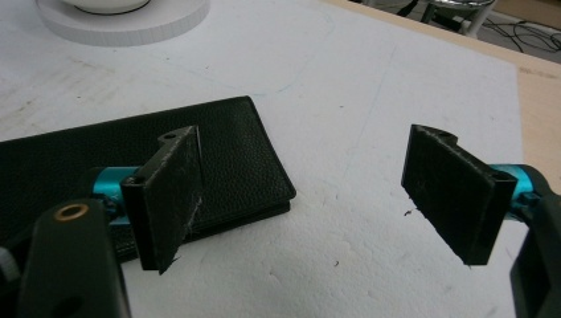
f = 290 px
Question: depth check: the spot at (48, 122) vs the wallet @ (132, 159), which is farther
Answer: spot at (48, 122)

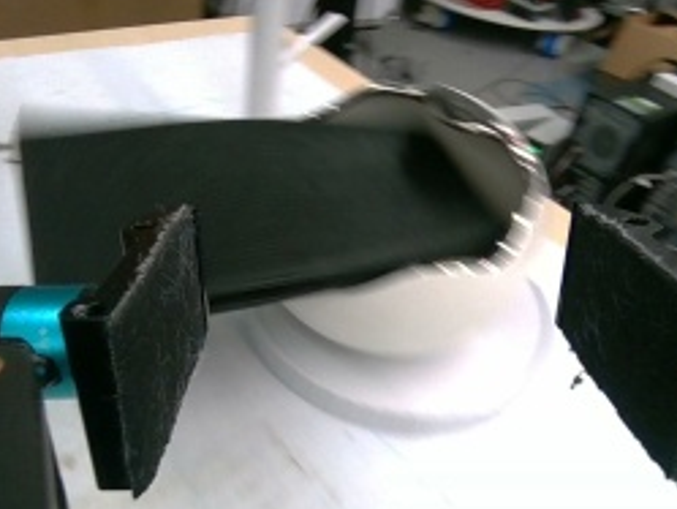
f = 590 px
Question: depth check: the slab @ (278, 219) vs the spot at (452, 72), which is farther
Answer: spot at (452, 72)

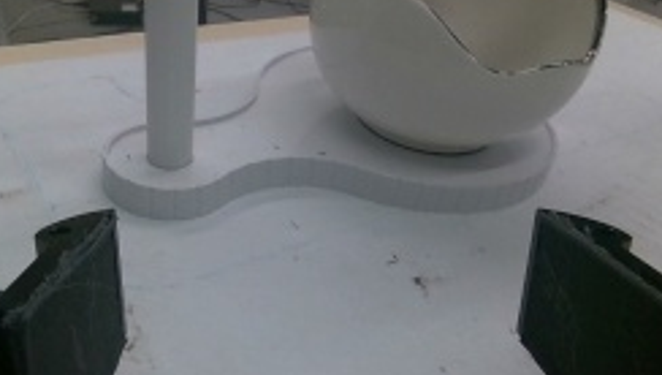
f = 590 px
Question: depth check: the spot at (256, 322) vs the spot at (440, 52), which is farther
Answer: spot at (440, 52)

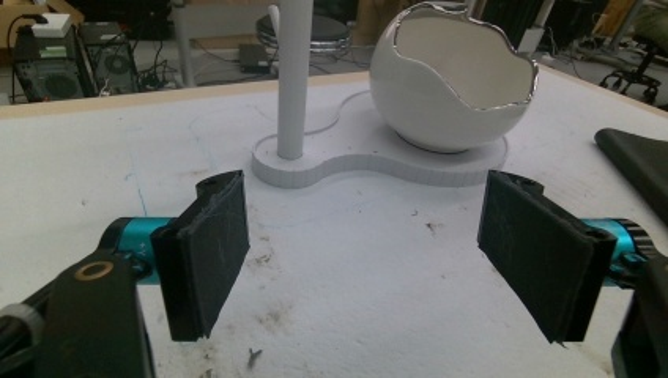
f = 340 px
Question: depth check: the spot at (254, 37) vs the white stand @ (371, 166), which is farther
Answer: spot at (254, 37)

